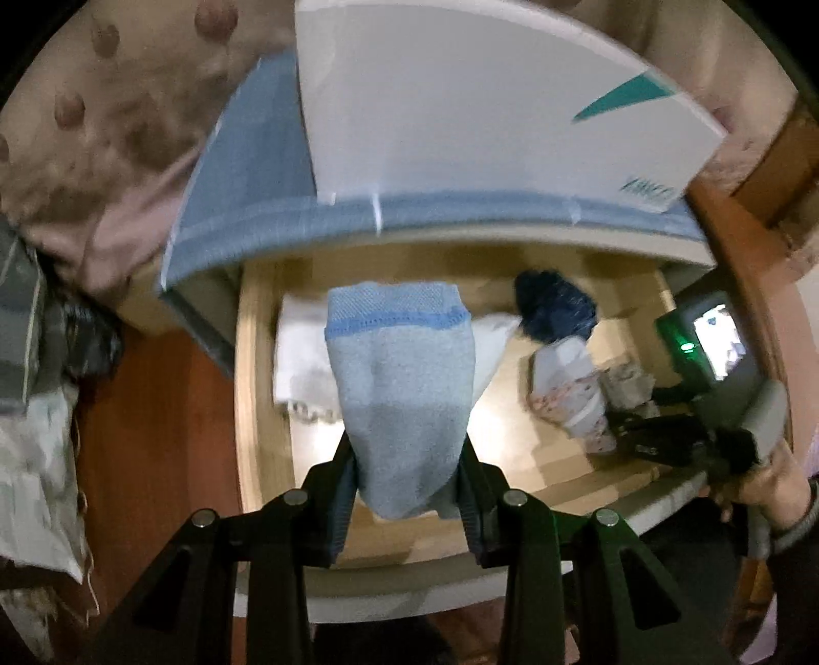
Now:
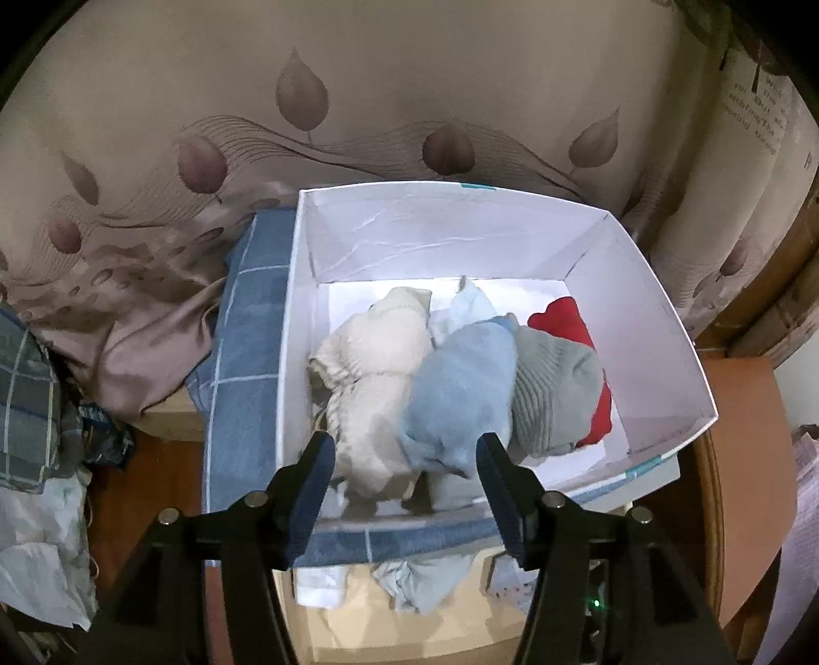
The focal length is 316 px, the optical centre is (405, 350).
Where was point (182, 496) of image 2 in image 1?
[169, 391]
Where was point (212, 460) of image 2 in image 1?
[195, 181]
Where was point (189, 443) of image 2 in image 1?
[176, 334]
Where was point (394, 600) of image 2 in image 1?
hidden
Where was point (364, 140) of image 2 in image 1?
out of view
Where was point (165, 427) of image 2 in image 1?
[151, 307]
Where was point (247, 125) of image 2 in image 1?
out of view
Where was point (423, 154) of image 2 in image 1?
out of view
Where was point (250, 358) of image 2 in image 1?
[253, 111]
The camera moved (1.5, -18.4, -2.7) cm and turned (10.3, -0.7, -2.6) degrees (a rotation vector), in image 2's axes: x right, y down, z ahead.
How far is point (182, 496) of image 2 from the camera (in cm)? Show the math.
In image 1: (169, 391)
Lens distortion: too large to triangulate
Depth by eye ≈ 54.5 cm
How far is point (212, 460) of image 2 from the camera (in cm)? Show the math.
In image 1: (195, 181)
Lens distortion: too large to triangulate
Depth by eye ≈ 20.9 cm
